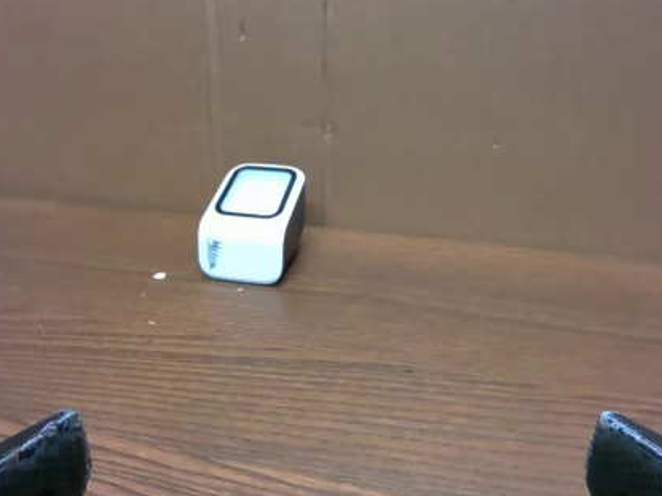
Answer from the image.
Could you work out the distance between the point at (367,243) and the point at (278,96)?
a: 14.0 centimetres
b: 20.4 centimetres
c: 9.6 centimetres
b
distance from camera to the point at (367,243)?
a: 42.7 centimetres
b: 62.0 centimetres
b
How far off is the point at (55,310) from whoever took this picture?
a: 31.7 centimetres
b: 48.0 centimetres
b
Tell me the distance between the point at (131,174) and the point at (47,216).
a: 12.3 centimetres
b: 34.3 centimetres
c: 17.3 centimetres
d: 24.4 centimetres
a
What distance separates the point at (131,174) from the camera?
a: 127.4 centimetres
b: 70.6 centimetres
b
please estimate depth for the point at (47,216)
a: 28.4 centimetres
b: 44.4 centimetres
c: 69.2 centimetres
c
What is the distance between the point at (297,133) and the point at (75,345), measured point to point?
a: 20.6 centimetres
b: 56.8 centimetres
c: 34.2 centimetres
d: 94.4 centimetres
c
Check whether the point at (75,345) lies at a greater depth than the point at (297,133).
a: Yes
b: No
b
